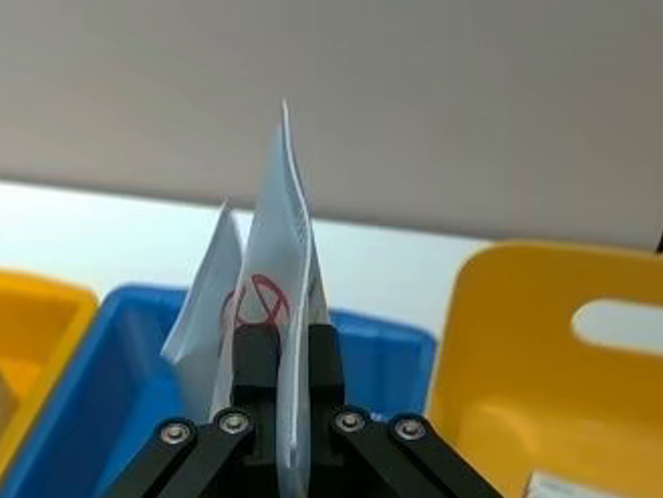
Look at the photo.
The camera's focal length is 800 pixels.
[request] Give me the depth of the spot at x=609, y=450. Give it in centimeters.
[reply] 43.1 cm
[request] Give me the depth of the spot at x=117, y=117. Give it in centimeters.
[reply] 54.8 cm
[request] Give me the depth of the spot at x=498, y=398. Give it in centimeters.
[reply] 44.3 cm
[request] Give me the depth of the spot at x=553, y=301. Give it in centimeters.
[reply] 39.0 cm
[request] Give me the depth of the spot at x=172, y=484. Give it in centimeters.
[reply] 13.8 cm
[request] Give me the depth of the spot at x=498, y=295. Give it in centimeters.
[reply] 39.2 cm
